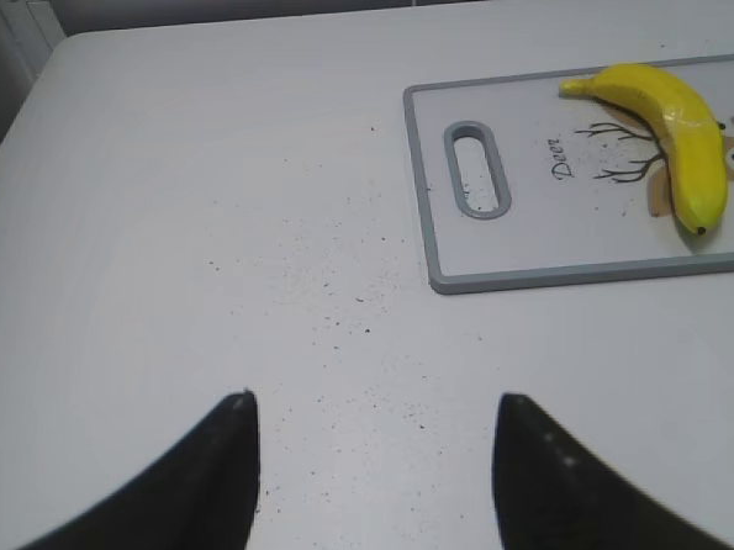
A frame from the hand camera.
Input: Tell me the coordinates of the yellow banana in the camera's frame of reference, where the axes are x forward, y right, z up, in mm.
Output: (440, 229, 110)
